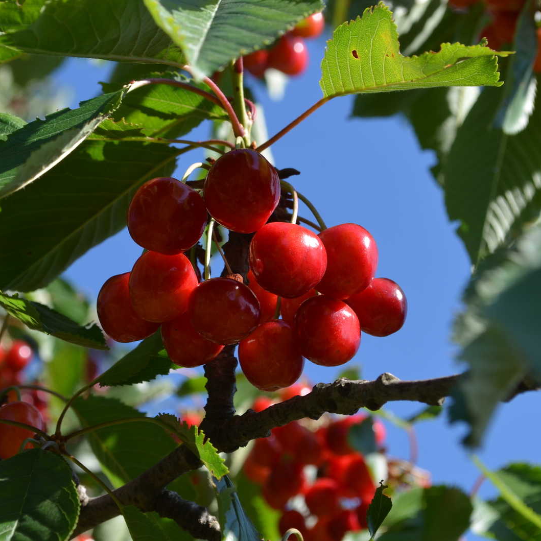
the cluster of red cherries at 276,279 distance from lens = 0.25 m
the spot at 352,80 camera range = 0.27 m
point-to-point distance the yellow-red cherry at 242,190–the spot at 269,371 = 0.05 m
closer: the spot at 23,224 or the spot at 269,371 = the spot at 269,371
viewer distance to the yellow-red cherry at 242,190 = 0.26 m
estimated depth of the spot at 489,361 = 0.16 m
distance between the spot at 489,361 and the cluster of red cherries at 276,279 = 0.09 m
